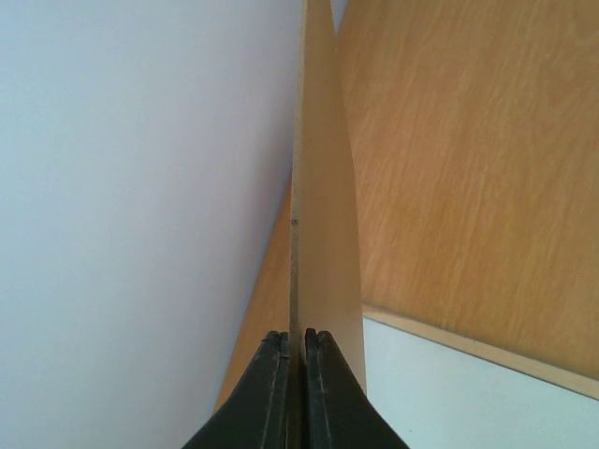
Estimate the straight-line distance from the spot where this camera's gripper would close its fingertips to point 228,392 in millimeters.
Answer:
560

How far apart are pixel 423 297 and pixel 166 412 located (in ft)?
1.342

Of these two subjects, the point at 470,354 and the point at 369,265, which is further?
the point at 369,265

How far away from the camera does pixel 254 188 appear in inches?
22.80

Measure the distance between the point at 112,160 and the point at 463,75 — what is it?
1.447ft

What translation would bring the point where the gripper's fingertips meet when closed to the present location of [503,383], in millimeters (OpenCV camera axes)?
(197, 121, 252)

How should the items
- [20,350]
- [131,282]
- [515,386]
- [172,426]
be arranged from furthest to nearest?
[172,426] → [131,282] → [20,350] → [515,386]

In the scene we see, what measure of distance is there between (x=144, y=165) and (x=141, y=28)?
154 millimetres

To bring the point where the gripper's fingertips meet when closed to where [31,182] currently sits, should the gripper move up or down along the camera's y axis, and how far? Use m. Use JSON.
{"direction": "up", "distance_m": 0.073}

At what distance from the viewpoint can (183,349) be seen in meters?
0.540

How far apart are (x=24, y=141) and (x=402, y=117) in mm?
445

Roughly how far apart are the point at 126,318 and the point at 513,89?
0.545 meters

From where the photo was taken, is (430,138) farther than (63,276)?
Yes

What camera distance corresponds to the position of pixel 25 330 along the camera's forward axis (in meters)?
0.387

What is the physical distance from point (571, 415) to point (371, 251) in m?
0.255

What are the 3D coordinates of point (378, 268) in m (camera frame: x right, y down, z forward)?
(0.105, 0.060, 0.470)

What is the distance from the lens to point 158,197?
46.7cm

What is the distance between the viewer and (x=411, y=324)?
419 mm

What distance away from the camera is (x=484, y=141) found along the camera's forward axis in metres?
0.423

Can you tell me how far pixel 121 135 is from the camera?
41.9cm

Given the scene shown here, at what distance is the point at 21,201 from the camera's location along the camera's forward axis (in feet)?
1.188

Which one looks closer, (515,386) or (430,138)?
(515,386)

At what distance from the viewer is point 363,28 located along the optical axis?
0.602 meters

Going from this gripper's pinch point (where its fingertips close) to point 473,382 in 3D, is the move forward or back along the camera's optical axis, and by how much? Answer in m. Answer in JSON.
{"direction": "forward", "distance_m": 0.269}

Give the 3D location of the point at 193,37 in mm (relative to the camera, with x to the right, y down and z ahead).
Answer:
(-130, -232, 459)

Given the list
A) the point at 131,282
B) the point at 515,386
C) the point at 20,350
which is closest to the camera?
the point at 515,386

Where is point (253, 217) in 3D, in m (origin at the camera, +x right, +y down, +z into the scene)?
(-0.070, -0.007, 0.589)
